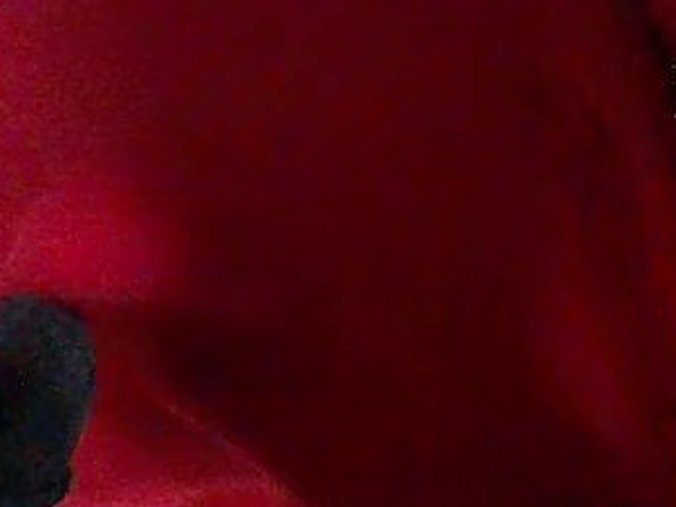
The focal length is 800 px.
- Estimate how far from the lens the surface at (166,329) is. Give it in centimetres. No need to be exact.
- Around 9 cm.
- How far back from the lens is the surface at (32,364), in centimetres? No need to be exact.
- Around 8 cm.
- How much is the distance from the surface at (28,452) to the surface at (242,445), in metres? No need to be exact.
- Around 0.03 m.
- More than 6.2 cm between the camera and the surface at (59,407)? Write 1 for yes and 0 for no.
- 1
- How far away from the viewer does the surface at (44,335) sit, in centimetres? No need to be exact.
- Around 9 cm.
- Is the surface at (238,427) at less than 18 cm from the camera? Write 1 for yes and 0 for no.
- 1
